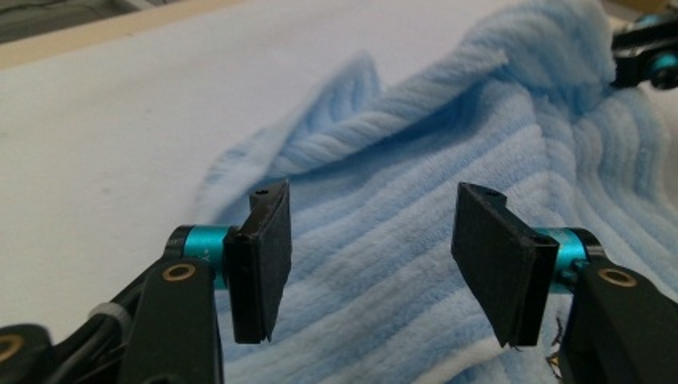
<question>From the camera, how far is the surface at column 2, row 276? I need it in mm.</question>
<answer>137 mm</answer>
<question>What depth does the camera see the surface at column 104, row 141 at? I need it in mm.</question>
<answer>188 mm</answer>
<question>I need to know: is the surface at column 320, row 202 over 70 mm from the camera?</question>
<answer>Yep</answer>
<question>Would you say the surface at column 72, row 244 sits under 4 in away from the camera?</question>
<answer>Nope</answer>
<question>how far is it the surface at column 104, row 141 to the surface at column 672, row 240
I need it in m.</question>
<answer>0.309 m</answer>
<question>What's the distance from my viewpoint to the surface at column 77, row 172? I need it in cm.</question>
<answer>17.3 cm</answer>
